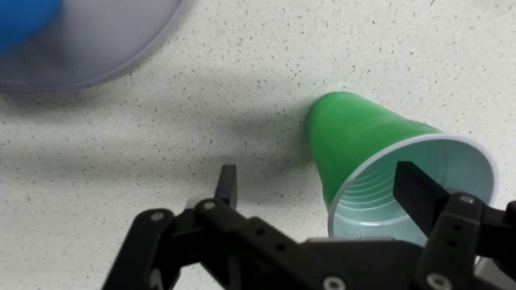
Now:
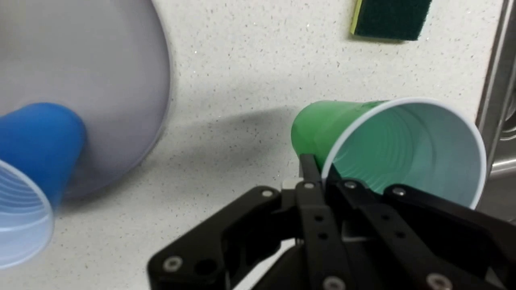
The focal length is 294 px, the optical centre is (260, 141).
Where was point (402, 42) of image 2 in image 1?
out of view
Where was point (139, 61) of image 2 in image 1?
out of view
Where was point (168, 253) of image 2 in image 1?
on the gripper
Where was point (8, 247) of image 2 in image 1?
out of view
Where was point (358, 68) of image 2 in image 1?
[455, 14]
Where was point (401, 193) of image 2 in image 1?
on the gripper
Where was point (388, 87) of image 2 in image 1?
[481, 53]
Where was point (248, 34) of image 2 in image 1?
out of view
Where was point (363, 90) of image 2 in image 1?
[450, 49]
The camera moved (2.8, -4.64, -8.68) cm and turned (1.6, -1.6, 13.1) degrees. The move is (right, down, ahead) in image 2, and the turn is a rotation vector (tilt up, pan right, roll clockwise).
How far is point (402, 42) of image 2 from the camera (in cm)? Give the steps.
Match in image 1: out of view, so can't triangulate
Estimated depth ≈ 31.3 cm
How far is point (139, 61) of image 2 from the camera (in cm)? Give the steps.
Match in image 1: out of view, so can't triangulate
Estimated depth ≈ 26.3 cm
